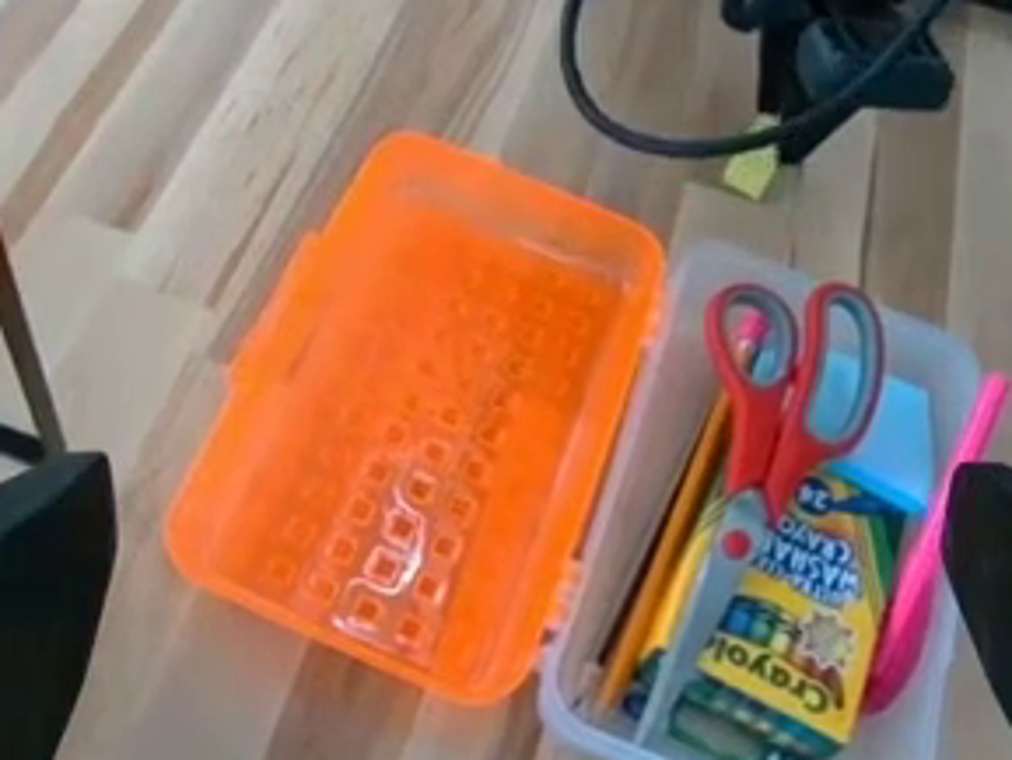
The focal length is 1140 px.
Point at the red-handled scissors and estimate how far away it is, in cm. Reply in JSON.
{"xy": [800, 429], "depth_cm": 42.5}
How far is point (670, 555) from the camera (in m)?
0.419
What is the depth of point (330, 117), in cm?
54.5
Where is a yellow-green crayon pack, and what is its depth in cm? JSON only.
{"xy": [775, 691], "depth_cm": 38.7}
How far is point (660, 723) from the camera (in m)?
0.394
